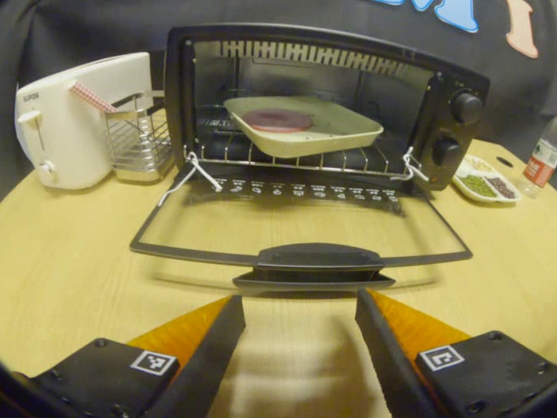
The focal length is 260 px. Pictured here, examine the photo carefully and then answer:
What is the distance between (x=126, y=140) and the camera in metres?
0.281

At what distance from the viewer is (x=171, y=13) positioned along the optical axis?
0.345 m

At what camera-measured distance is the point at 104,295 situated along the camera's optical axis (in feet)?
0.552

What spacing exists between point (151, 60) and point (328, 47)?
463 millimetres

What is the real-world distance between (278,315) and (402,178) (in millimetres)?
230

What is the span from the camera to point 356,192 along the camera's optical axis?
11.86 inches

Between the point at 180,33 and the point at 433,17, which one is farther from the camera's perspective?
the point at 433,17

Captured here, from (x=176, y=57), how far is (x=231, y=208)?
191 millimetres

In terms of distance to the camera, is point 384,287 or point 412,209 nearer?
point 384,287

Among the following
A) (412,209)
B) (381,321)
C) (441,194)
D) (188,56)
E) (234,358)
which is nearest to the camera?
(381,321)

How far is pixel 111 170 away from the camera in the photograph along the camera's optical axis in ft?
0.991

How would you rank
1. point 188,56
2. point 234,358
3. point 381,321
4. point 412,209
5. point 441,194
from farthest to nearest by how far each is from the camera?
point 441,194 > point 412,209 > point 188,56 > point 234,358 > point 381,321

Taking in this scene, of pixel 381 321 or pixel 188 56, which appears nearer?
pixel 381 321

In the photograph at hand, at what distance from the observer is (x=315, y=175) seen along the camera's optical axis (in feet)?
0.990

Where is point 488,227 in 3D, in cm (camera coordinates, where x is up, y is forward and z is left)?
(-3.9, 26.4, -29.5)

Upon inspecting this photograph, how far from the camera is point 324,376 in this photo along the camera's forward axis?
13.2 cm

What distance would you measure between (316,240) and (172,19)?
577mm

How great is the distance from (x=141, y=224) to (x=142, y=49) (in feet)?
1.564

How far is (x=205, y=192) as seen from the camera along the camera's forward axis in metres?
0.288

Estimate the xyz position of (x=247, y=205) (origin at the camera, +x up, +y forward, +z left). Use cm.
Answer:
(0.4, 27.9, 3.5)

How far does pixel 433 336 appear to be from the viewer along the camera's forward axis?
0.269 feet

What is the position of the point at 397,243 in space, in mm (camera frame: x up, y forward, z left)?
(-43, 235, -121)

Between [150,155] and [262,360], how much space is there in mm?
291
